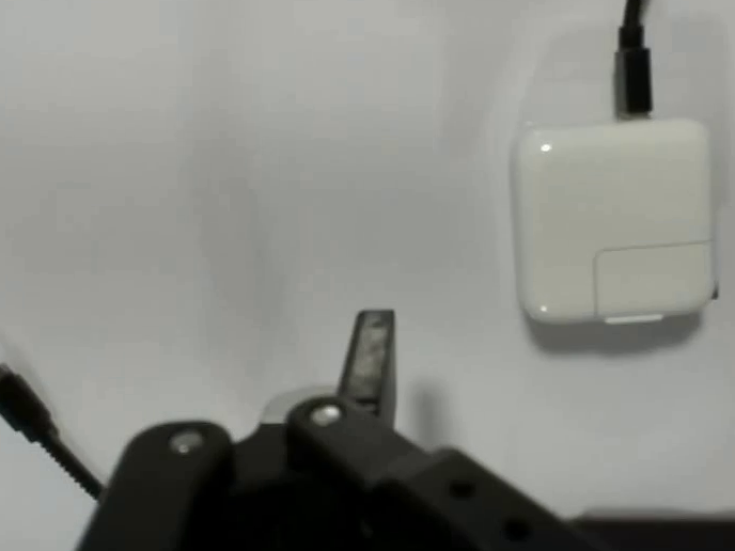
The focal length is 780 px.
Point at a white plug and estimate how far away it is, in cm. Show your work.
Location: (611, 180)
Opposite edges: (610, 124), (618, 322)
Size in pixels = √((618 - 610)² + (322 - 124)²) = 198 px
True size ≈ 4.7 cm
Depth = focal length × true size / size in pixels = 780 × 4.7 / 198 = 18.5 cm
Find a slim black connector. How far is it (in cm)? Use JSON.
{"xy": [9, 391], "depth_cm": 21.4}
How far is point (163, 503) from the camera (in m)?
0.09
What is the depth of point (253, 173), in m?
0.21
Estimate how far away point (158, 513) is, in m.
0.09
